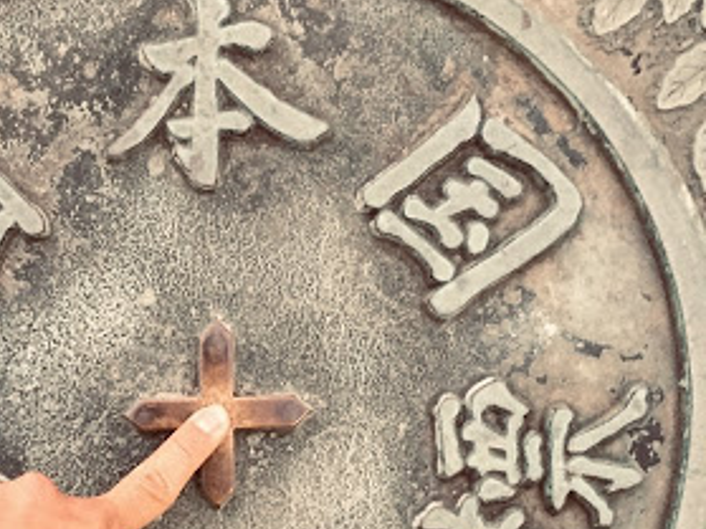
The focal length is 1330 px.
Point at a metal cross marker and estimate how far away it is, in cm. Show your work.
Pixel: (218, 396)
Edge pixels: (201, 337), (231, 494)
Apparent span = √((231 - 201)² + (494 - 337)²) = 160 px
Actual span ≈ 8.0 cm
Depth = focal length · actual span / apparent span = 1330 · 8.0 / 160 = 66.5 cm
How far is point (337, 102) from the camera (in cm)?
67.4
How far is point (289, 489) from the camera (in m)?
0.682
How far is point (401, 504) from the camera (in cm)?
68.2
